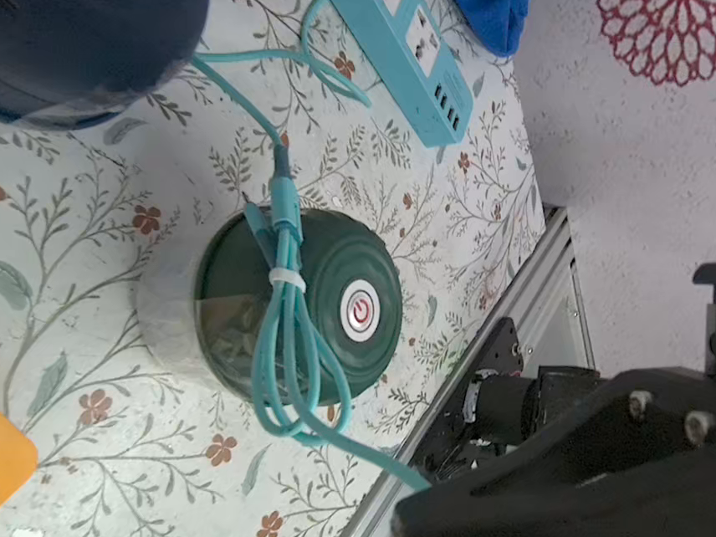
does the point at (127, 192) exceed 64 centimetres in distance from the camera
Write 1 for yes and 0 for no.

0

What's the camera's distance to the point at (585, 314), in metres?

About 0.74 metres.

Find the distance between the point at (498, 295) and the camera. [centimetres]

About 54 centimetres.

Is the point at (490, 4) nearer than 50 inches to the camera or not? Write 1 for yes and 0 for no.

1

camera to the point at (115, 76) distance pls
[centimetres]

About 19 centimetres.

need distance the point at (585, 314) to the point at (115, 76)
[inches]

About 27 inches.

